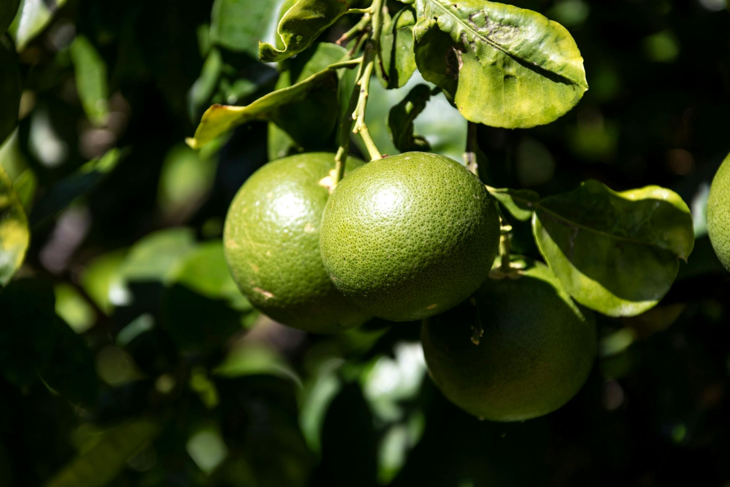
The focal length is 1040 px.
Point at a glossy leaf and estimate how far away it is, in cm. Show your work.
Location: (275, 102)
Edges: (186, 141), (345, 53)
Apparent span = sqrt((345 - 186)^2 + (141 - 53)^2) = 182 px
True span: about 10.3 cm
Distance from the camera = focal length * true span / apparent span = 1040 * 10.3 / 182 = 58.9 cm
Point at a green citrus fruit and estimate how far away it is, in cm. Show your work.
Location: (408, 235)
Edges: (322, 260), (496, 212)
Apparent span = sqrt((496 - 322)^2 + (260 - 212)^2) = 180 px
True span: about 8.9 cm
Distance from the camera = focal length * true span / apparent span = 1040 * 8.9 / 180 = 51.4 cm
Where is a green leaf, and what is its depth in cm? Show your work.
Location: (614, 245)
Edges: (533, 233), (690, 252)
Apparent span = sqrt((690 - 533)^2 + (252 - 233)^2) = 158 px
True span: about 8.4 cm
Distance from the camera = focal length * true span / apparent span = 1040 * 8.4 / 158 = 55.3 cm
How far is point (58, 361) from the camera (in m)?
0.639
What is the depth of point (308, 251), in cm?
57.9
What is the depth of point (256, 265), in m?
0.590
